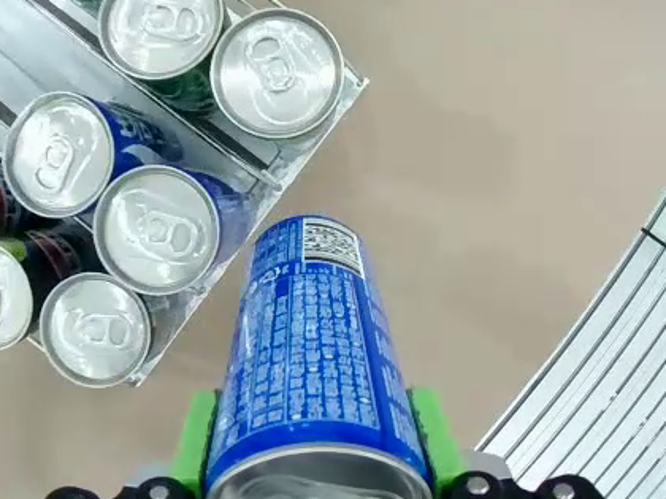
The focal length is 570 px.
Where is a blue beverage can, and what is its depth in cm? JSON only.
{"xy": [317, 480], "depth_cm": 10.2}
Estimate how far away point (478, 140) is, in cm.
36.2
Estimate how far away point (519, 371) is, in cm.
38.1
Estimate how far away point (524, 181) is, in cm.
36.6
